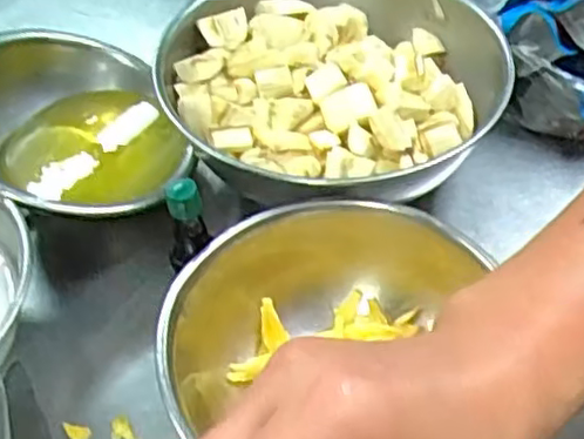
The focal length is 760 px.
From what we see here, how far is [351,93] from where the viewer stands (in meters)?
0.469

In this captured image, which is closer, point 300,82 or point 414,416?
point 414,416

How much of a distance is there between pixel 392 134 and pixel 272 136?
7.3 centimetres

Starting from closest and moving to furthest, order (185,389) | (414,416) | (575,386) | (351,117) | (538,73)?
(414,416) → (575,386) → (185,389) → (351,117) → (538,73)

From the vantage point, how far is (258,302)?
42.9cm

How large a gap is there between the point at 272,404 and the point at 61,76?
0.386m

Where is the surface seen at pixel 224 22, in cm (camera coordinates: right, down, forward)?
(-4.5, -13.2, 51.4)

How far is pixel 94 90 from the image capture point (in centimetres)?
53.5

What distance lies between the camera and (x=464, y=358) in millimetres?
236

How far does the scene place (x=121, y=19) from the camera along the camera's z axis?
65.6cm

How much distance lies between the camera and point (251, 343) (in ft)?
1.374

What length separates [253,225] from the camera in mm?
410

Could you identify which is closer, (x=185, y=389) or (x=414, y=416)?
(x=414, y=416)

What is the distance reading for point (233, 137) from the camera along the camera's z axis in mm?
471

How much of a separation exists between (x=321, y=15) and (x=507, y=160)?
162mm

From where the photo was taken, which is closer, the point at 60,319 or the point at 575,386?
the point at 575,386

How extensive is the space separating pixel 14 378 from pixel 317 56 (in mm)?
263

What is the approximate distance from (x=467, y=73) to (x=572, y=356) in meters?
0.337

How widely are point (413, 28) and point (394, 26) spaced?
0.078 feet

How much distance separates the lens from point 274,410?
19.9 centimetres

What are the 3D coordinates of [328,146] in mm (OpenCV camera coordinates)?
(23, -45, 466)

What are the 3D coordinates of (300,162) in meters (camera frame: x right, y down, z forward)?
(0.006, -0.034, 0.461)

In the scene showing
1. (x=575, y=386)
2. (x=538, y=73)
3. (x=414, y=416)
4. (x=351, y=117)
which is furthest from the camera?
(x=538, y=73)
